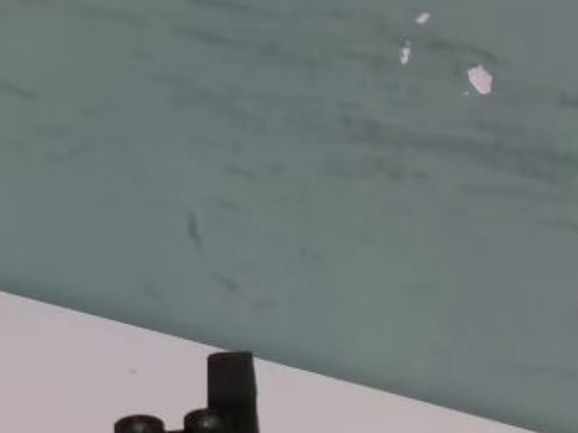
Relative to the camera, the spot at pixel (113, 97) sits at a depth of 42.9 centimetres.
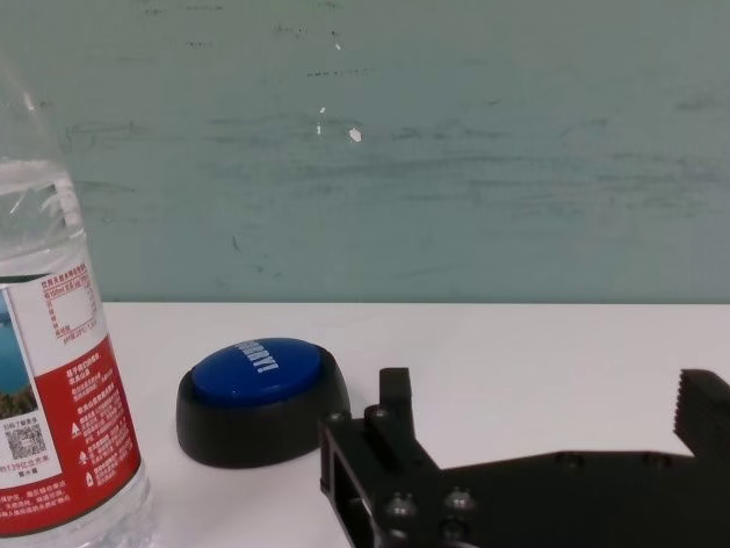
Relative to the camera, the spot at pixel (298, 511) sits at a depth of 29.3 centimetres.
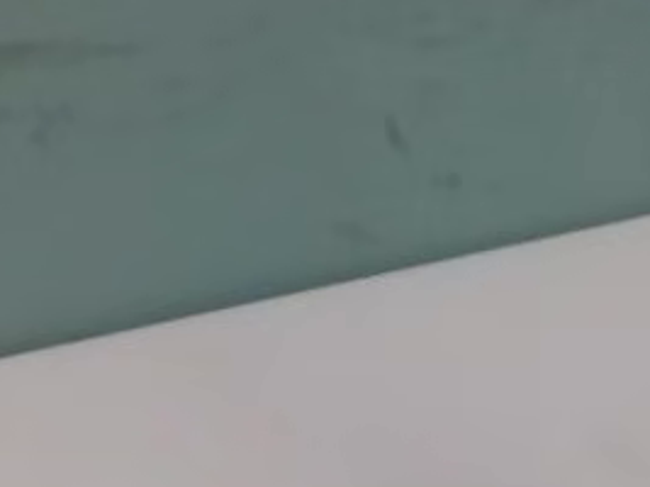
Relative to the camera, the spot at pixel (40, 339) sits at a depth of 50.0 centimetres.
